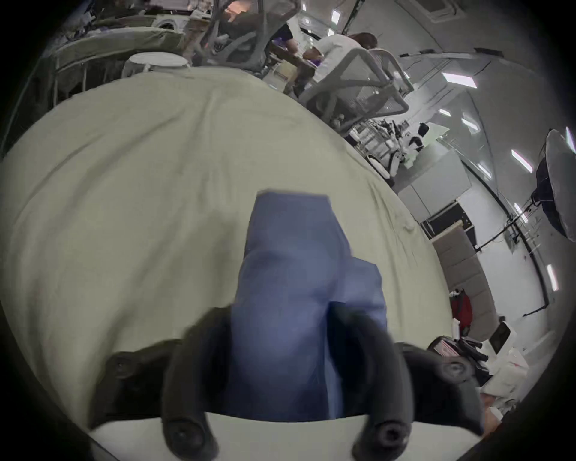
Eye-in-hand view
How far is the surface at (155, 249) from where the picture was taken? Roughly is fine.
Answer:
10 centimeters
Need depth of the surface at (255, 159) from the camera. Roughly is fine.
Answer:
23 centimeters
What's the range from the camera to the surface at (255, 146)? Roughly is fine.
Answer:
26 centimeters
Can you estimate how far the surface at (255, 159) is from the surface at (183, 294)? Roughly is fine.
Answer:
20 centimeters
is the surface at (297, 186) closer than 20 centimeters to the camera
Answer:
no
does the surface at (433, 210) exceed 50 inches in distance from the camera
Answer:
yes
